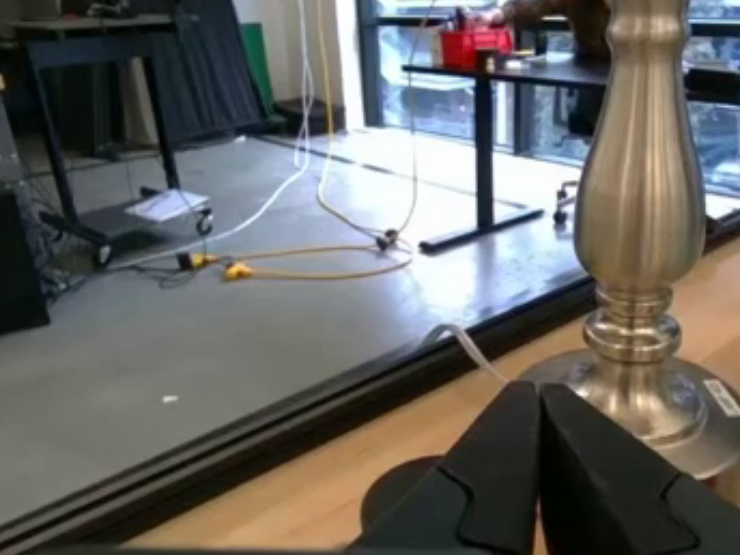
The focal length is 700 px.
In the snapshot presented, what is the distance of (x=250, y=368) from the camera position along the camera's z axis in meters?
2.228

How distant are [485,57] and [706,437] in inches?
98.08

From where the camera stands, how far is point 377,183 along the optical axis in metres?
4.084

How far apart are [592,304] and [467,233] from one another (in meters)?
2.692

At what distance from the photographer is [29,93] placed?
3247 mm

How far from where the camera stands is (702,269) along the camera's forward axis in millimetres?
582

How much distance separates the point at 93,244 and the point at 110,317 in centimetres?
69.9

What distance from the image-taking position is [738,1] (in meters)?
3.154

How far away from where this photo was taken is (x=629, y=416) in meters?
0.315

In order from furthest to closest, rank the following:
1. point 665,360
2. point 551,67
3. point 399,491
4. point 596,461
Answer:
point 551,67, point 665,360, point 399,491, point 596,461

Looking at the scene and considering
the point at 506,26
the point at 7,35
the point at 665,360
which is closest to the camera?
the point at 665,360

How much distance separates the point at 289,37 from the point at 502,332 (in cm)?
483.8

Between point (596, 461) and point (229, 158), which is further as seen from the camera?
point (229, 158)

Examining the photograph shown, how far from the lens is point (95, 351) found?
2423mm

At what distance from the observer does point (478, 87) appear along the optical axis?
298.4 cm

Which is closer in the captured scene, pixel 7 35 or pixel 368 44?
pixel 7 35

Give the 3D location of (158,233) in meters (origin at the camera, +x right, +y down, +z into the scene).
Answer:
(-0.990, -0.207, 3.485)

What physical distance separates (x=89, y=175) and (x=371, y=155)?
1.683m

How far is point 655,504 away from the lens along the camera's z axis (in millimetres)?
63

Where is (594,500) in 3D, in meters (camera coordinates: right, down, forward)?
(0.023, 0.023, 0.068)

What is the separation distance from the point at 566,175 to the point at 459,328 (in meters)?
3.690

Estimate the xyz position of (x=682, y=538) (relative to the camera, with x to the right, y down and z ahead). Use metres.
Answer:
(0.027, 0.023, 0.057)

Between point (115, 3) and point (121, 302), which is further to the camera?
point (115, 3)
